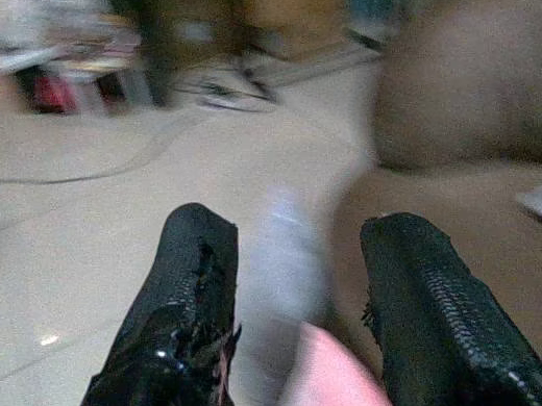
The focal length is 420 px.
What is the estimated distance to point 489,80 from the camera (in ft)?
2.29

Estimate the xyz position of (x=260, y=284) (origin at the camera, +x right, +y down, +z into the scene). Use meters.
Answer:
(-0.017, 0.128, 0.669)

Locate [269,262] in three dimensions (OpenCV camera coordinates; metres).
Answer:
(-0.002, 0.094, 0.670)

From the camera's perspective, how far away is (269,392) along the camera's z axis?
79.9cm

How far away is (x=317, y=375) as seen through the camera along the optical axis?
602mm

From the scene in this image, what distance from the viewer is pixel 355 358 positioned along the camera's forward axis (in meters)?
0.58

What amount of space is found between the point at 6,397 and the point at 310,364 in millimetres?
751

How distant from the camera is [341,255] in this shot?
2.199 feet

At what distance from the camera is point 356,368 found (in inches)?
22.78

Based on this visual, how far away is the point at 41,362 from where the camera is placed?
1002 mm

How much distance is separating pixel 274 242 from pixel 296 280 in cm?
8.3

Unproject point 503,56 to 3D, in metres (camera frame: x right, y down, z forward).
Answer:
(0.380, -0.239, 0.686)

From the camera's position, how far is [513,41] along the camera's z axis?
2.226 feet

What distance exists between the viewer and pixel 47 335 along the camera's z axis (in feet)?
3.45

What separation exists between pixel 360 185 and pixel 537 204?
0.27 meters
